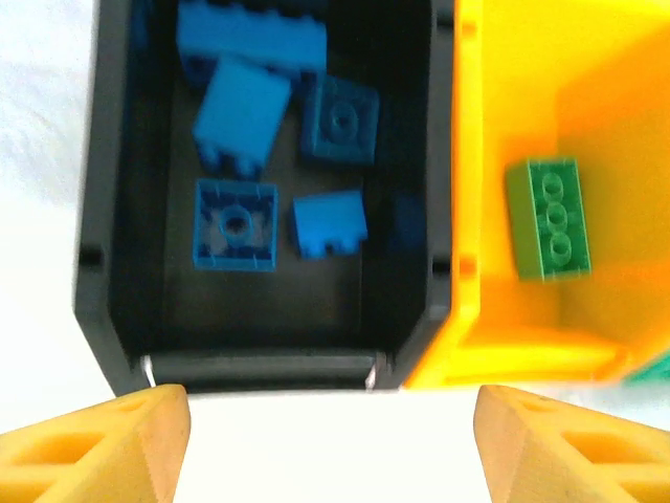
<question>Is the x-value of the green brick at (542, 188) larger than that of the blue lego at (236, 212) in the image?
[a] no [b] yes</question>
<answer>[b]</answer>
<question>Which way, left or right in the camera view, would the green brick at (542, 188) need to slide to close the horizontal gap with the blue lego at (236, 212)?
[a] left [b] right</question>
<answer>[a]</answer>
